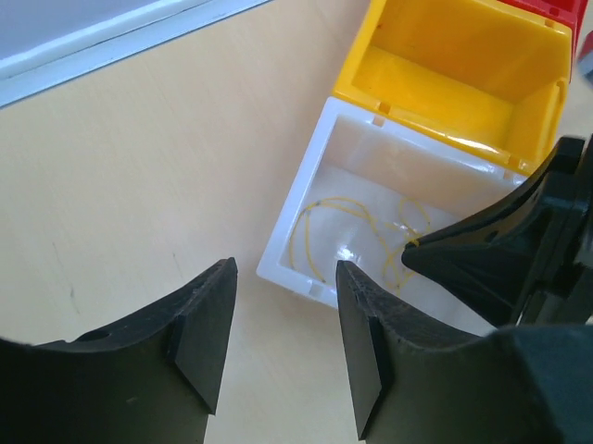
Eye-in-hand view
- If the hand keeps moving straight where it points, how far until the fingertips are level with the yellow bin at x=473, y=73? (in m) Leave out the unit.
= 0.214
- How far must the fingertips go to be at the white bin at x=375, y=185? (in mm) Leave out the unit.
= 171
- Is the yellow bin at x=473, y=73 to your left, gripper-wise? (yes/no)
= no
